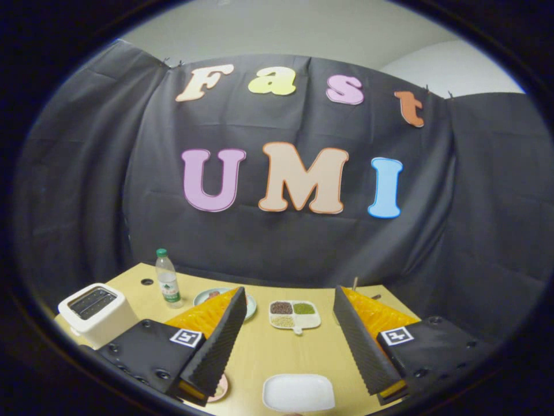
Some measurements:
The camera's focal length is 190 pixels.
Let me know how far beyond the pale wooden table at [279, 352] the white sectioned dish at [295, 315] sits along the viewing direction. Measure in cm. About 16.1 centimeters
Measure pixel [346, 260] to the white sectioned dish at [295, 315], straight line. Measure in cm. About 42.6 centimeters
From where this photo was taken, how far away is pixel [280, 221] in cm? About 81.8 centimeters
distance camera pixel [326, 251]
Measure in cm. About 81.5 centimeters
the depth at pixel [346, 260] in cm? About 81.0 centimeters
Does pixel [350, 208] fall at a range of less than 190 centimeters from the camera? True or false? True
please estimate depth for pixel [264, 111]
Measure in cm. About 77.8 centimeters
From the camera's point of view, is pixel [312, 106] more than 30 centimeters away? True or false? True
